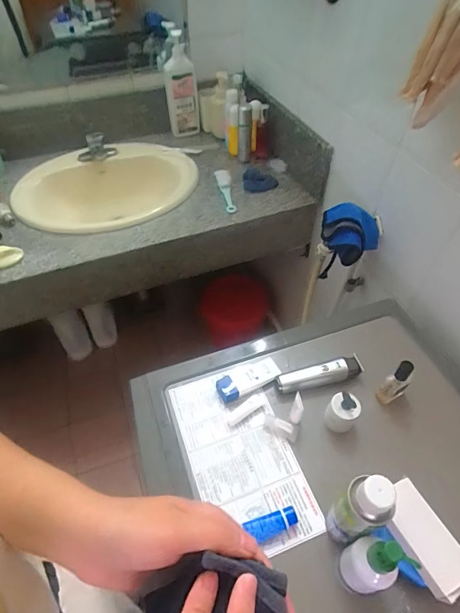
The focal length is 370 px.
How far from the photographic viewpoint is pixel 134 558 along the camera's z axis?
224 millimetres

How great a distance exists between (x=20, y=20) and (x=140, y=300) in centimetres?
153.4

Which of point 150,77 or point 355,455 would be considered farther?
point 150,77

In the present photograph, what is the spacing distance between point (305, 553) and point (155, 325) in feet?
4.413

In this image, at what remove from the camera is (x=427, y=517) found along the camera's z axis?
45.9 cm

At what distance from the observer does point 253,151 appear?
1.219 metres

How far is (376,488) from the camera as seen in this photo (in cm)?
38.7

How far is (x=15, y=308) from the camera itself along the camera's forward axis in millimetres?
927

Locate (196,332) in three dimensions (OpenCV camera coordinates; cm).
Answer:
(-15.2, 11.8, 170.3)

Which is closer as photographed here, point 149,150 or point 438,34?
point 438,34

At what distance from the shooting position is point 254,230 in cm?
105.4

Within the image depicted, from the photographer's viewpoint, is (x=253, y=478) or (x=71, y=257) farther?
(x=71, y=257)

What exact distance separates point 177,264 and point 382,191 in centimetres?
54.6

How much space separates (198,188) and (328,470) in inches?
33.54

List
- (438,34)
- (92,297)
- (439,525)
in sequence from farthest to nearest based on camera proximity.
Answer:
(92,297)
(438,34)
(439,525)

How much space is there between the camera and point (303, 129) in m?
1.039

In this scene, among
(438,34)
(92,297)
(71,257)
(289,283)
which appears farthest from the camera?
(289,283)

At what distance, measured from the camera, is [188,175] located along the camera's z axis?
1.149 meters

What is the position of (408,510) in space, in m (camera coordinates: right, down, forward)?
(0.221, 0.253, 0.463)

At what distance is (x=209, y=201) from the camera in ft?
3.448

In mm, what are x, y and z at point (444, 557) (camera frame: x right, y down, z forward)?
(248, 291, 433)

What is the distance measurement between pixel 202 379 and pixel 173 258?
456mm

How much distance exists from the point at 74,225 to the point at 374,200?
29.33 inches
